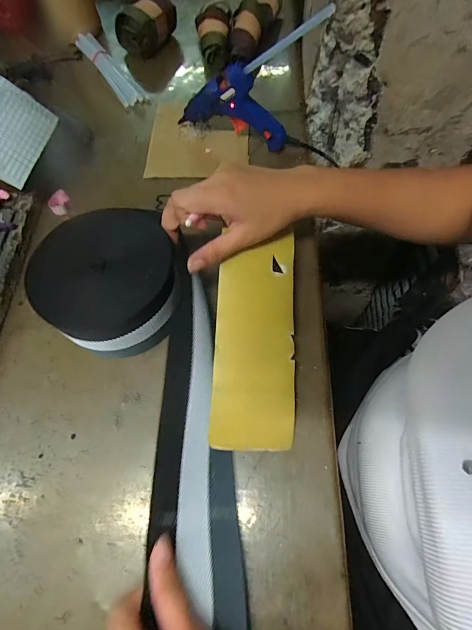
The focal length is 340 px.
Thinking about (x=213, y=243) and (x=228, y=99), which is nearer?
(x=213, y=243)

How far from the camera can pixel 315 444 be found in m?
0.305

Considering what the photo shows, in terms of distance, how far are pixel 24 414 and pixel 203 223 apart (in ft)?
0.816

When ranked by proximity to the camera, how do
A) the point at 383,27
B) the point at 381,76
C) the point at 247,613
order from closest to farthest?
the point at 247,613
the point at 383,27
the point at 381,76

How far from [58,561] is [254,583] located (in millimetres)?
160

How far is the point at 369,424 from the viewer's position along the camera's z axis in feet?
1.121

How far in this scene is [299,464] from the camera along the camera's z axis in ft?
0.988

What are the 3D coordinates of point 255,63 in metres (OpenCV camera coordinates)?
(0.020, -0.263, 0.358)

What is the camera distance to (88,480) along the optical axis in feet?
0.986

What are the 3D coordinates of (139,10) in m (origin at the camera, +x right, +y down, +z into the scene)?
(-0.143, -0.448, 0.504)

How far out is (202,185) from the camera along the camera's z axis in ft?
0.934

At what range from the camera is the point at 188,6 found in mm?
592

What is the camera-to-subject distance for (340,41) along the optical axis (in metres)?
0.343

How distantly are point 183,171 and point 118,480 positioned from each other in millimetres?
360

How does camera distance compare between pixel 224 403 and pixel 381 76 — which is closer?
pixel 224 403

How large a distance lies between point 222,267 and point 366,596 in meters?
0.386

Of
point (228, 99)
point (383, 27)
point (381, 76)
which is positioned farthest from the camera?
point (228, 99)

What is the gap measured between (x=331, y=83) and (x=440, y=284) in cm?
34.3

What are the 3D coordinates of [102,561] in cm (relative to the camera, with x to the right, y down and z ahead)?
(-10.8, 19.8, 27.5)

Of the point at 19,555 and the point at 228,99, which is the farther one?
the point at 228,99

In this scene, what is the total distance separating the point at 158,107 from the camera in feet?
1.612

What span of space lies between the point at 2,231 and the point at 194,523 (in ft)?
1.211

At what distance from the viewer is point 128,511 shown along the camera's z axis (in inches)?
11.33
